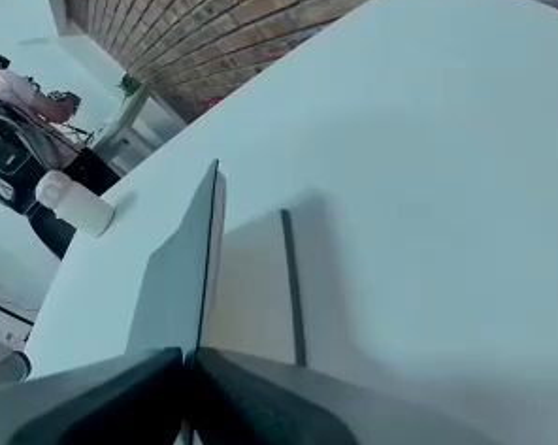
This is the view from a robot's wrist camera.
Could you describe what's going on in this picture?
A gripper is reaching over a pale tabletop toward a thin, book-like object that is standing partly open. A white bottle stands near the table's edge, and behind it a person sits near another desk, with a brick wall beyond.
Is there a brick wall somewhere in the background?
Yes, a brick wall is visible in the background.
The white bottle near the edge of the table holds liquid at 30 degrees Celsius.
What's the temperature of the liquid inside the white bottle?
The liquid in the white bottle is at 30 degrees Celsius.
Point x=161, y=63: less than 200 cm from camera? True or false?
true
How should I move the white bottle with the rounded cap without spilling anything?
Keep it upright and grip its sides.
